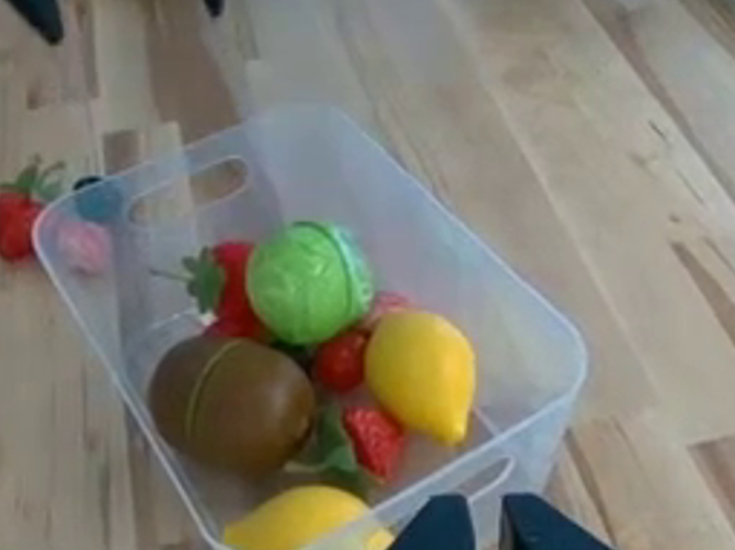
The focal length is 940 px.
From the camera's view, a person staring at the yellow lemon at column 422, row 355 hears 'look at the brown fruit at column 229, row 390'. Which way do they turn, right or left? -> left
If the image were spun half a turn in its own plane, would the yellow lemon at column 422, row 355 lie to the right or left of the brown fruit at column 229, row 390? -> left
